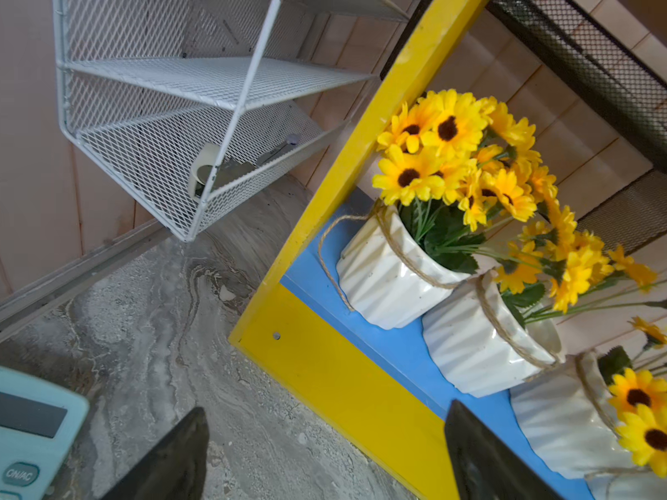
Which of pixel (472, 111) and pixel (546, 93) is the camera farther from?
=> Pixel (546, 93).
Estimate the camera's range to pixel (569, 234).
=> Somewhere near 18.8 cm.
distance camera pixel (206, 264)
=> I'd say 35.4 cm.
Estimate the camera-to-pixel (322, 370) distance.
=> About 33.9 cm.
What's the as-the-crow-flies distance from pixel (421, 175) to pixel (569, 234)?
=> roughly 11.6 cm
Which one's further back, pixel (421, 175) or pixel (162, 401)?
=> The more distant is pixel (162, 401).
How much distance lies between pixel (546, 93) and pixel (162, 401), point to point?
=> Around 56.3 cm, point to point.
